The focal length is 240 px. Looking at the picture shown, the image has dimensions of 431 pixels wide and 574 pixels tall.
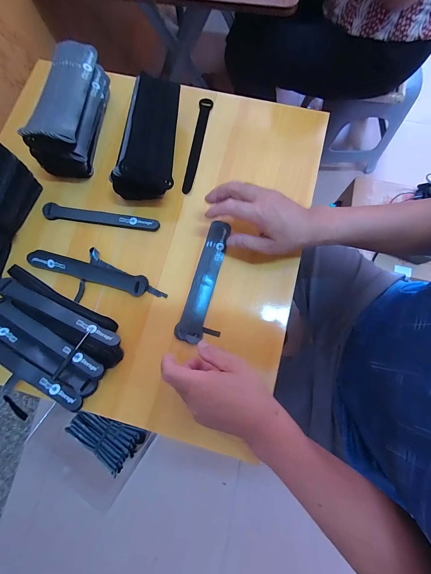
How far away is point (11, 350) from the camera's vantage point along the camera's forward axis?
343 mm

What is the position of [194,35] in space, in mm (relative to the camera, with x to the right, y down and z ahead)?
(-55, -649, 629)

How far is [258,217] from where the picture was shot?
0.320m

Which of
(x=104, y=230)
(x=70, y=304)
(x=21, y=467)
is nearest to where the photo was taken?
(x=70, y=304)

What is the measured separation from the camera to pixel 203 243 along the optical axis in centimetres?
40.4

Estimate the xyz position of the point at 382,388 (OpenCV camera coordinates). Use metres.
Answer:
(0.206, 0.124, 0.300)

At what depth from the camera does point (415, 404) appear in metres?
0.246

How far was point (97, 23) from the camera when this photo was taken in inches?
33.25

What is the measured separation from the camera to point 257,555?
0.742 meters

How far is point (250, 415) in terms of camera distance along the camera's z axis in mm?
260

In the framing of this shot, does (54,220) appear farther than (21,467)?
No

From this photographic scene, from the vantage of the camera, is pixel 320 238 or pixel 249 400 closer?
pixel 249 400

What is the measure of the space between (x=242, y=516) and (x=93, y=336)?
0.856 meters

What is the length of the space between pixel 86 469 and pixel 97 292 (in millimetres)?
656

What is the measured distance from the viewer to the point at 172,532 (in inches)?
29.69

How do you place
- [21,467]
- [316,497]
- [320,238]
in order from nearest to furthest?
[316,497] → [320,238] → [21,467]

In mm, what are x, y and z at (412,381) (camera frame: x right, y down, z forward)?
(207, 100, 256)

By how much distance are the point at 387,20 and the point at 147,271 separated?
0.709 meters

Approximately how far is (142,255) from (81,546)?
2.848 ft

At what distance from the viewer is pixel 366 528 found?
9.06 inches

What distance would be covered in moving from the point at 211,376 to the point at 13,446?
0.953 meters

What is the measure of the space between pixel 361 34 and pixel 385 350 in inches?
27.02

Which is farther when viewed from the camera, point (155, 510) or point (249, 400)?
point (155, 510)
